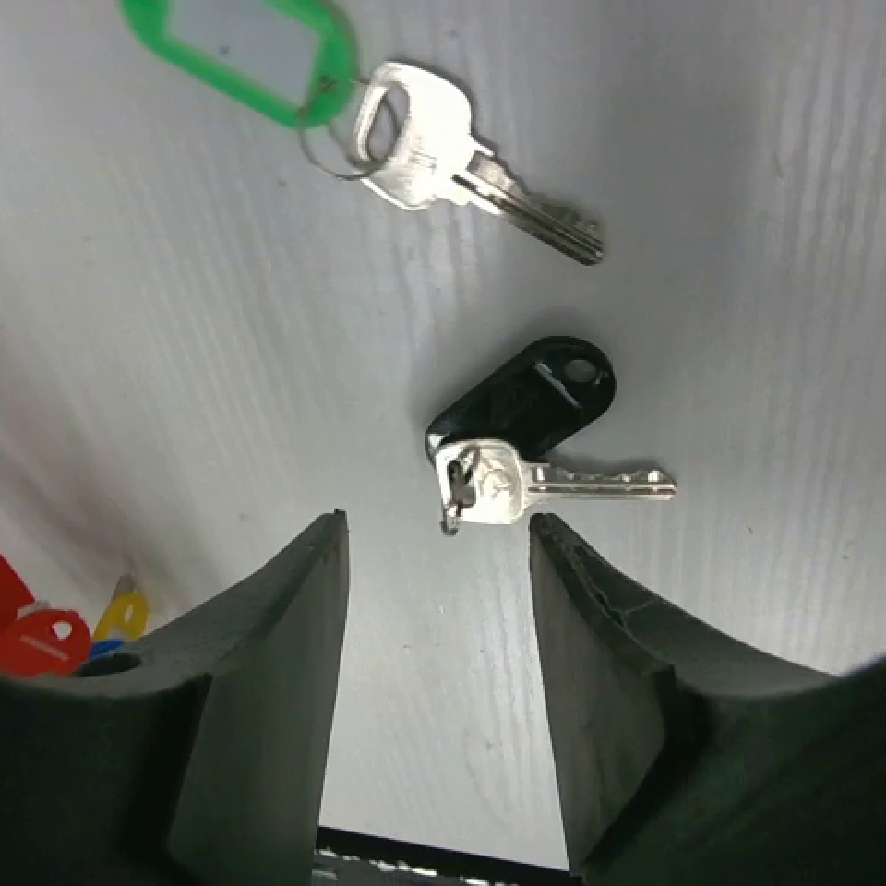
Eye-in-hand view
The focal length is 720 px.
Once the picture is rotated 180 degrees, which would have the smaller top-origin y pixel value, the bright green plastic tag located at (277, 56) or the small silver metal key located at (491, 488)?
The small silver metal key.
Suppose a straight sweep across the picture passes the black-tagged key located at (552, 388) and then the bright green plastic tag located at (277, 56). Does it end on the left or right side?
Left.
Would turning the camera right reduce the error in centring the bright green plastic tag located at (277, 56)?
No.
